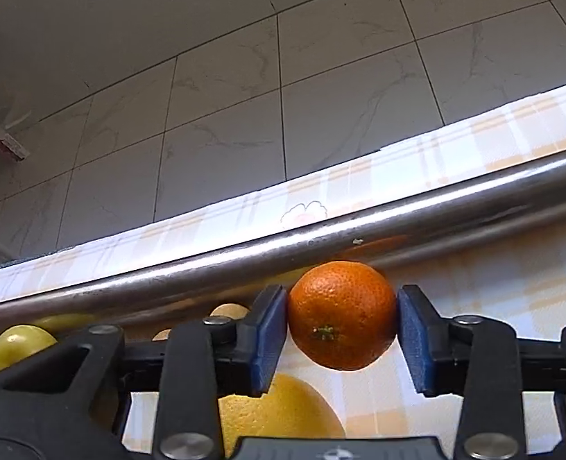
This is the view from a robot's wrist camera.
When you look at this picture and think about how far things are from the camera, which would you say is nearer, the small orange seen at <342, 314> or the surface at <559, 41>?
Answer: Of the small orange seen at <342, 314> and the surface at <559, 41>, the lower depth value goes to the small orange seen at <342, 314>.
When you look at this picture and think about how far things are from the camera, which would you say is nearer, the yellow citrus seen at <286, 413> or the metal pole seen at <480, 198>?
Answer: Of the yellow citrus seen at <286, 413> and the metal pole seen at <480, 198>, the lower depth value goes to the yellow citrus.
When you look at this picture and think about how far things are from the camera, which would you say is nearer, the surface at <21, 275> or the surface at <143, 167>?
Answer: Of the surface at <21, 275> and the surface at <143, 167>, the lower depth value goes to the surface at <21, 275>.
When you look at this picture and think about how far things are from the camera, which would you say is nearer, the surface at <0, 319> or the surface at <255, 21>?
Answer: Of the surface at <0, 319> and the surface at <255, 21>, the lower depth value goes to the surface at <0, 319>.
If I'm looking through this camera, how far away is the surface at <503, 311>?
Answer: The distance between the camera and the surface at <503, 311> comes out to 19.1 cm.
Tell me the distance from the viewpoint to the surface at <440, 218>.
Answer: In camera coordinates, the surface at <440, 218> has a depth of 20.2 cm.
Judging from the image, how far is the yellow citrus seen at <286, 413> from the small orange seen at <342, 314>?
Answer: In the real scene, the yellow citrus seen at <286, 413> and the small orange seen at <342, 314> are separated by 5.6 cm, point to point.
